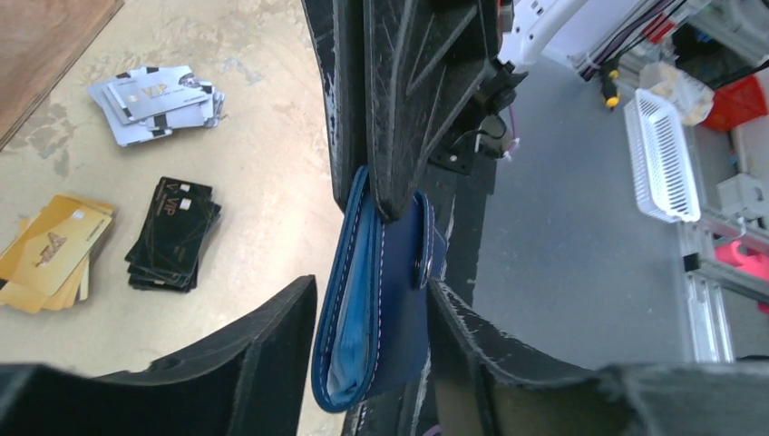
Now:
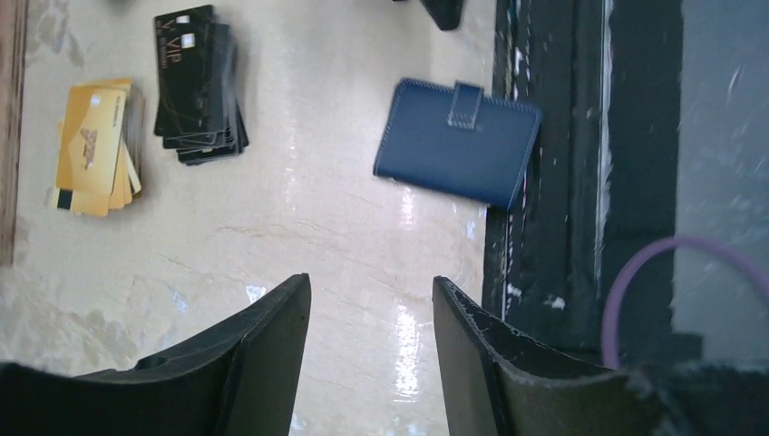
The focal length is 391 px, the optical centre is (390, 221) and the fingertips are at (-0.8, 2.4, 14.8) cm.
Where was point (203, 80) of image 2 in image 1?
[186, 235]
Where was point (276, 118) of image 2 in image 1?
[225, 275]
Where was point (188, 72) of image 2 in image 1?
[176, 225]
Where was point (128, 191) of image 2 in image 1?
[72, 297]
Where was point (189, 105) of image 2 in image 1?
[167, 249]
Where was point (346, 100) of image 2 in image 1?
[281, 280]
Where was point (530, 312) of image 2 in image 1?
out of view
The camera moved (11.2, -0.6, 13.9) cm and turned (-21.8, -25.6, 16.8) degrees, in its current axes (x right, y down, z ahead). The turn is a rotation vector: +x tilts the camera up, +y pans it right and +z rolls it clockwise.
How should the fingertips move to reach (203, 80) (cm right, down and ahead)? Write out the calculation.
In image 1: (186, 235)
Lens distortion: small
With the camera's turn undone = (186, 235) rotated by (21.8, 25.6, -16.8) degrees = (363, 118)
Parallax in x = 363 - 203 = 160 px
Pixels from centre = 363 - 390 = -27 px
Depth = (focal length * move right - pixels from centre * move ahead) / parallax = (391 * 11.2 - (-27) * 13.9) / 160 = (4379.2 - (-375.3)) / 160 = 4754.5 / 160 = 29.7 cm
Right of the camera: about -14.4 cm
Down from the camera: about -10.8 cm
From the fingertips = (right, down, depth) - fingertips = (-14.4, -10.8, 29.7) - (-0.8, 2.4, 14.8) = (-13.6, -13.2, 14.9) cm
Would the fingertips close on that exact spot? no
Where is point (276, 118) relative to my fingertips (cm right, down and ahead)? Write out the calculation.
In image 1: (225, 275)
Lens distortion: small
With the camera's turn undone = (225, 275) rotated by (21.8, 25.6, -16.8) degrees = (407, 143)
Parallax in x = 407 - 276 = 131 px
Pixels from centre = 407 - 390 = 17 px
Depth = (focal length * move right - pixels from centre * move ahead) / parallax = (391 * 11.2 - 17 * 13.9) / 131 = (4379.2 - 236.3) / 131 = 4142.9 / 131 = 31.6 cm
Right of the camera = (x - centre x) * depth / focal length = (276 - 390) * 31.6 / 391 = -9.2 cm
Down from the camera = (y - centre y) * depth / focal length = (118 - 221) * 31.6 / 391 = -8.3 cm
From the fingertips = (right, down, depth) - fingertips = (-9.2, -8.3, 31.6) - (-0.8, 2.4, 14.8) = (-8.4, -10.7, 16.8) cm
Would the fingertips close on that exact spot? no
